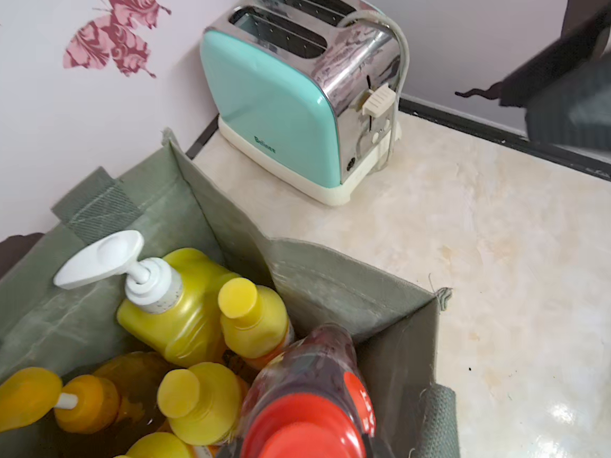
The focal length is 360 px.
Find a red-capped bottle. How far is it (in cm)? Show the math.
Position in the image: (306, 413)
Opposite edges: (243, 442), (363, 445)
Apparent span = √((363 - 243)² + (445 - 442)²) = 120 px
True span ≈ 2.8 cm
Depth = focal length · true span / apparent span = 360 · 2.8 / 120 = 8.4 cm
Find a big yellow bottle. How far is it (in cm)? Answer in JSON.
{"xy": [169, 311], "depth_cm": 26.1}
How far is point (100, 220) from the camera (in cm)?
22.7
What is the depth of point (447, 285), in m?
0.477
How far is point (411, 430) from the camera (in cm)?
18.3
